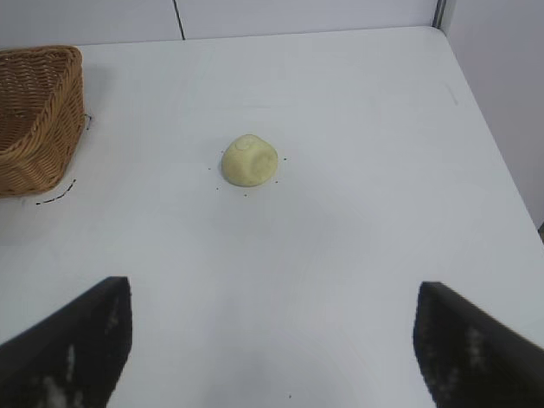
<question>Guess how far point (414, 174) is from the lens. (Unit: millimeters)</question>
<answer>Looks like 483 millimeters.</answer>
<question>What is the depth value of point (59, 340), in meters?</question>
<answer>Point (59, 340) sits about 0.085 meters away.</answer>
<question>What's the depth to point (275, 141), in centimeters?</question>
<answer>Depth: 52.9 centimeters.</answer>
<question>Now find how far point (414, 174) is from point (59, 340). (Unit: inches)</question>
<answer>I'd say 17.6 inches.</answer>
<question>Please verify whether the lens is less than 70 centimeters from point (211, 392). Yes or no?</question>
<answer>yes</answer>
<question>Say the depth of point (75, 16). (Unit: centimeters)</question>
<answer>That's 66.7 centimeters.</answer>
